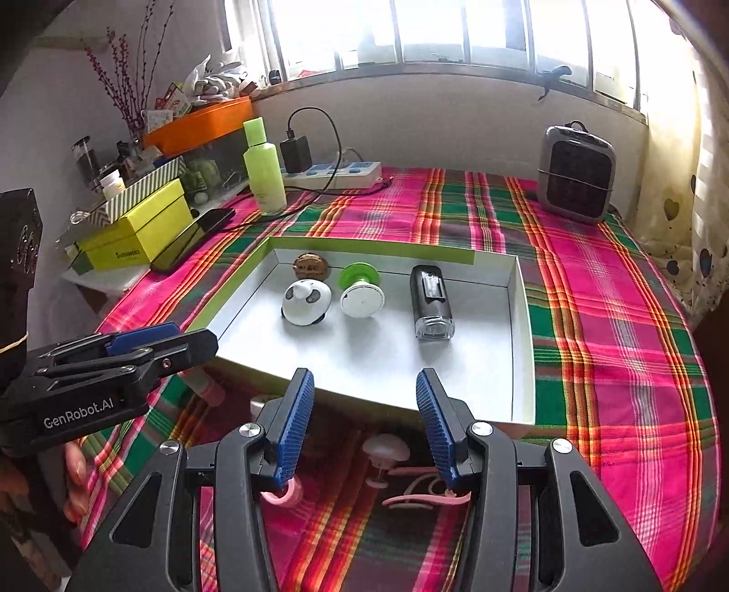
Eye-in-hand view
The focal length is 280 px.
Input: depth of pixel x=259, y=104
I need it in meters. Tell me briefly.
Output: Pixel x=259, y=104 is at a depth of 0.532 meters.
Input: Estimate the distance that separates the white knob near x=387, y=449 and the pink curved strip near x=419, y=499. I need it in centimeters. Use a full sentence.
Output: The pink curved strip near x=419, y=499 lies at a distance from the white knob near x=387, y=449 of about 3.2 centimeters.
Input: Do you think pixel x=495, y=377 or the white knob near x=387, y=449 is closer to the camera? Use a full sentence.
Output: Looking at pixel x=495, y=377 and the white knob near x=387, y=449, the camera sits closer to the white knob near x=387, y=449.
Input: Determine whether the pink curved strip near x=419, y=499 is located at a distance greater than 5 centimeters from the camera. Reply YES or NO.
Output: YES.
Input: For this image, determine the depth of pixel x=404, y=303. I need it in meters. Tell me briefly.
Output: Along the camera's viewing axis, pixel x=404, y=303 is 0.229 meters out.
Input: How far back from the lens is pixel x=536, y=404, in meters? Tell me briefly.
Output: The range from the camera to pixel x=536, y=404 is 0.151 meters.
